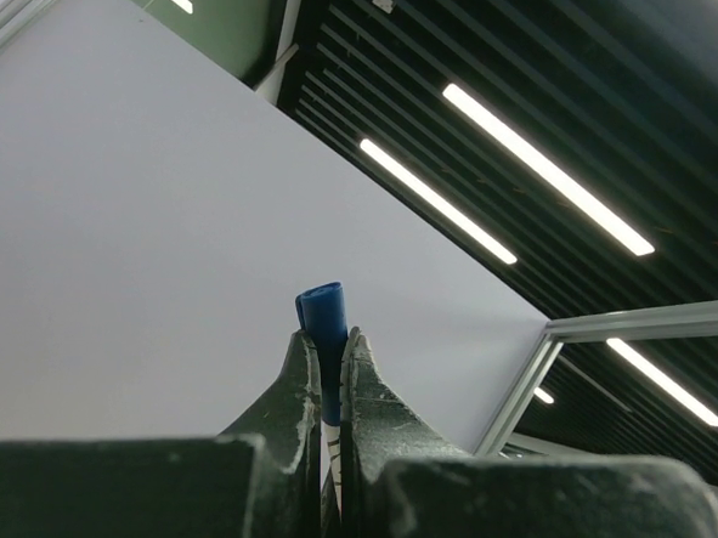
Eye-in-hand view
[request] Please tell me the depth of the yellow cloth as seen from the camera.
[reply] I can't tell, because I don't see any yellow cloth.
